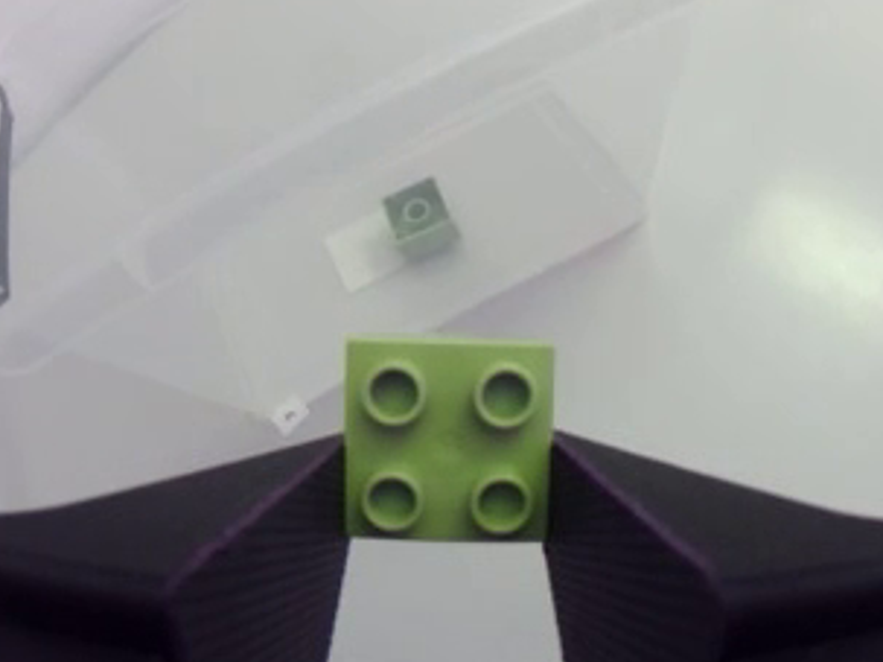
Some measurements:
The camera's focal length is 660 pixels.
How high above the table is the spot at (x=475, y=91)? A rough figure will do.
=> ~169 mm
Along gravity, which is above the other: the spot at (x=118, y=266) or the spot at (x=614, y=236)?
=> The spot at (x=118, y=266)
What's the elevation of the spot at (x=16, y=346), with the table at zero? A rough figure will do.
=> ~171 mm
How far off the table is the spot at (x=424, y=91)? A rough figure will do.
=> ~176 mm
